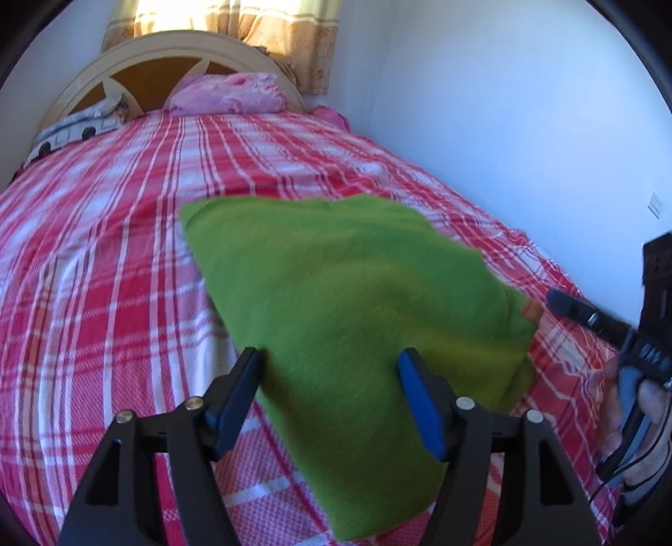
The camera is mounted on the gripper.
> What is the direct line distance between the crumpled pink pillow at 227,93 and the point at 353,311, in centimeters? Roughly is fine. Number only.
124
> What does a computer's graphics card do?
It processes and renders the images that are shown on the display.
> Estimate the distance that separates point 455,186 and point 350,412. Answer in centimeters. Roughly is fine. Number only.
163
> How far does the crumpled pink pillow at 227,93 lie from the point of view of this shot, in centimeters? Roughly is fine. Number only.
85
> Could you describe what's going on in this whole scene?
A green piece of fabric lies on a bed covered with a plaid spread, with pillows by a curved headboard and a curtained window behind. Black gripper jaws reach in from the bottom of the view. At the right, a hand holds another black gripper device near the edge of the fabric.
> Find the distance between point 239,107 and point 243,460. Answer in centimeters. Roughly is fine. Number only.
122
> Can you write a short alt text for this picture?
Gripper jaws in front of a green cloth laid on a red and white plaid bedspread.
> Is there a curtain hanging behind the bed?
Yes, there is.
